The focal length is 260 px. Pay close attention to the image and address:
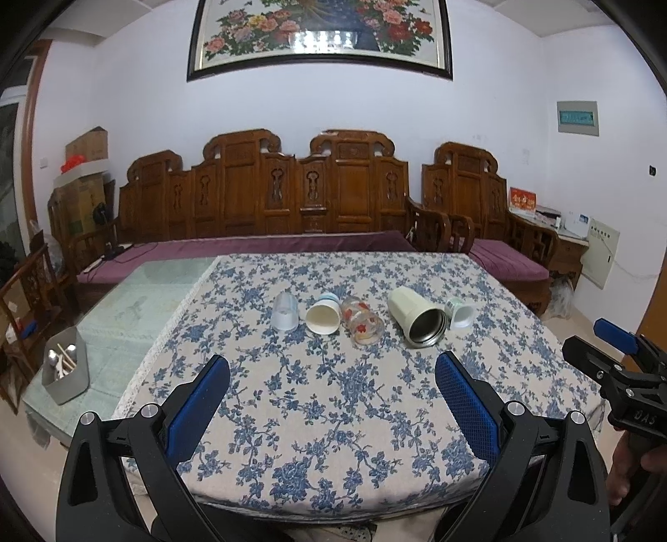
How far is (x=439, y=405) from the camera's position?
1.183 ft

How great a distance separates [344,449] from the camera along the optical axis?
0.30m

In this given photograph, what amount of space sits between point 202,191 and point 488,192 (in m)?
1.95

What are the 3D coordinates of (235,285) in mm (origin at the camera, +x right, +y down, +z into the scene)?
(-282, 7, 706)

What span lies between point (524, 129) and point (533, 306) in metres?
1.39

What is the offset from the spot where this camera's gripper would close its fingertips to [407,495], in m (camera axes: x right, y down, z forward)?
(0.095, 0.236, 0.103)

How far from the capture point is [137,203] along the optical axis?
4.631ft

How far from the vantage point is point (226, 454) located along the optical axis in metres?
0.28

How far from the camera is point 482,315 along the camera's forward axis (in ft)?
1.91

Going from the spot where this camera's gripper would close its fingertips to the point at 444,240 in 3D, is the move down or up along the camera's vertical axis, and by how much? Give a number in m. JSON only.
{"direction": "up", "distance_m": 0.217}

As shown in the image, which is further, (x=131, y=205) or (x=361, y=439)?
(x=131, y=205)

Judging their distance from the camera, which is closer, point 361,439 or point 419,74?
point 361,439

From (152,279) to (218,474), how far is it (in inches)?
29.36

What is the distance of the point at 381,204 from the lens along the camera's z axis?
59.62 inches

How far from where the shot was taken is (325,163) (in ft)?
4.73

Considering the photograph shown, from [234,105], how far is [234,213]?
739 millimetres

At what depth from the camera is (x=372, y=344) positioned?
0.50 meters

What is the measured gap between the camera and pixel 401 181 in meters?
1.49

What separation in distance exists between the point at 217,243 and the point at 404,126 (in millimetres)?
1380

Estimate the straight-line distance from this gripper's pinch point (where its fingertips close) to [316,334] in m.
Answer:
0.41

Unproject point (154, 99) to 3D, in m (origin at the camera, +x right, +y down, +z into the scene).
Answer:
(-1.296, -1.335, 1.151)

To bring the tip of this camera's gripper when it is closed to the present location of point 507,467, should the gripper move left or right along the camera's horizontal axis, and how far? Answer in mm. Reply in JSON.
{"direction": "right", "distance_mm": 47}

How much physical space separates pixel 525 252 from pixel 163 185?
2482 mm

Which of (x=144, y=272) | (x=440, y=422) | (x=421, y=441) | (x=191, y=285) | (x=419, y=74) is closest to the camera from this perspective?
(x=421, y=441)

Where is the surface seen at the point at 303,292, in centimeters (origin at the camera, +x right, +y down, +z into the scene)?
(-7.9, 2.5, 67.9)

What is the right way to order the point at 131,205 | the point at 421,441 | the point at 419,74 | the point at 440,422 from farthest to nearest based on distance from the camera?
the point at 131,205
the point at 419,74
the point at 440,422
the point at 421,441

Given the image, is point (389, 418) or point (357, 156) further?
point (357, 156)
